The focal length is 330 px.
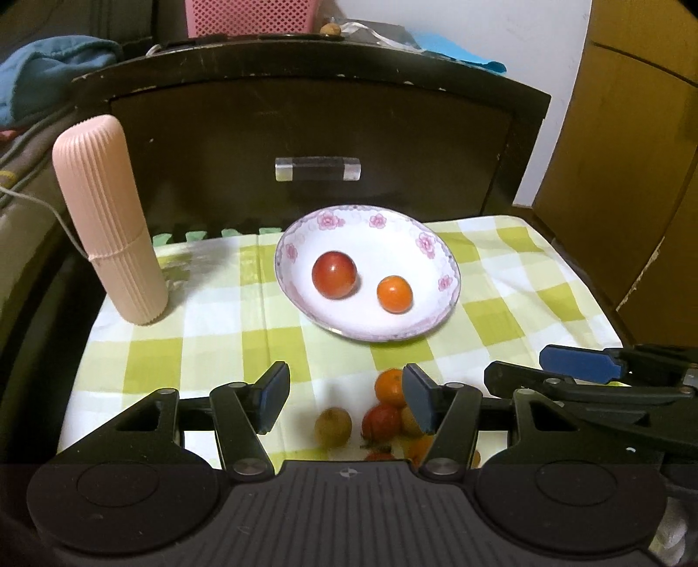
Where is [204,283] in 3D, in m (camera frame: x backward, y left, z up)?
(-0.320, 0.151, 0.012)

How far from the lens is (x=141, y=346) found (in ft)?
0.849

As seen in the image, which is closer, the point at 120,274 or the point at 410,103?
the point at 120,274

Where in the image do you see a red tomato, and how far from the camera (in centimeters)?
(334, 275), 29.5 centimeters

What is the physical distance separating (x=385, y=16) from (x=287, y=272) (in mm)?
631

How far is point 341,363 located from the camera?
28.1 cm

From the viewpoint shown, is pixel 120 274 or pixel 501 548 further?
pixel 120 274

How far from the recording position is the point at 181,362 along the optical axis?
0.842 feet

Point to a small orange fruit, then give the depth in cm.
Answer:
(394,293), 29.6 cm

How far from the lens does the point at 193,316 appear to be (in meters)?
0.292

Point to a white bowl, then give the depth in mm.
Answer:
[430, 244], 358 mm

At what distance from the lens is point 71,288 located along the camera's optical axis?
0.274 meters

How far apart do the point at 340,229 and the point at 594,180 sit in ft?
2.488

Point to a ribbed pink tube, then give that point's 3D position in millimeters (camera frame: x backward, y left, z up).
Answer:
(109,218), at (-186, 174, 56)

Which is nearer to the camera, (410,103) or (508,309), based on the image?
(410,103)

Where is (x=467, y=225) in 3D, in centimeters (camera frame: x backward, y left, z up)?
(-42.3, -16.5, 9.7)

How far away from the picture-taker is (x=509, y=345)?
1.008ft

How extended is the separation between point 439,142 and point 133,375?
400 mm

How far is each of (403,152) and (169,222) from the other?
0.960ft

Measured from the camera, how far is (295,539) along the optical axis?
0.135 feet

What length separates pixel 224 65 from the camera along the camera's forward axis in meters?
0.237
